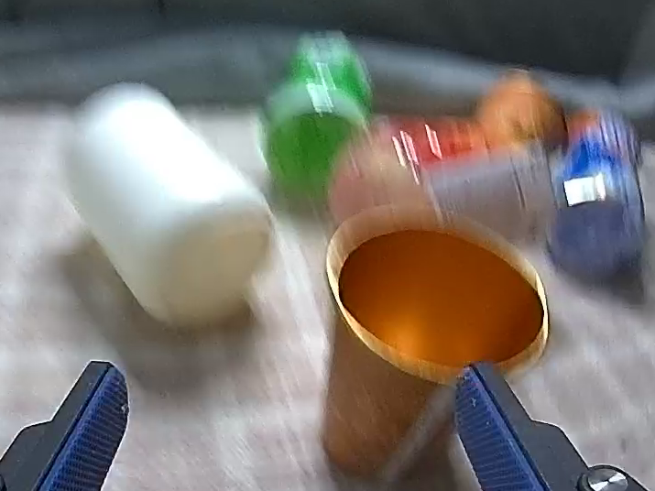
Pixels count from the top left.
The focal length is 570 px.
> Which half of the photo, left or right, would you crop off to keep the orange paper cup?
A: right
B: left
B
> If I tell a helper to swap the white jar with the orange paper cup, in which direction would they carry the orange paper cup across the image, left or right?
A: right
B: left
B
